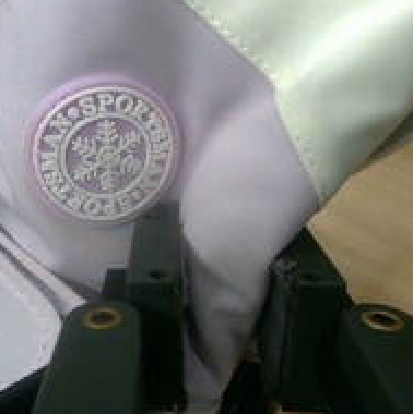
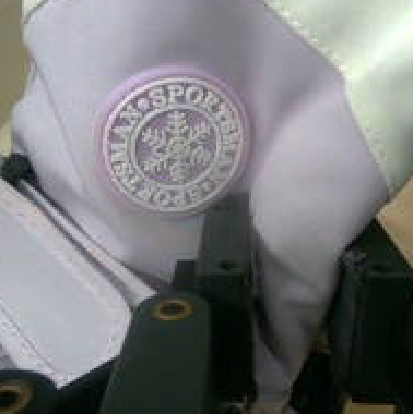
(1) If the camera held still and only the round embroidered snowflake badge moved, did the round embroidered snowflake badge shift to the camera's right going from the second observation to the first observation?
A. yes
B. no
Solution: B
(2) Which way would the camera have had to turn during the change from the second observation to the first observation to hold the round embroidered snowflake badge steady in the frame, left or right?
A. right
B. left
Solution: B
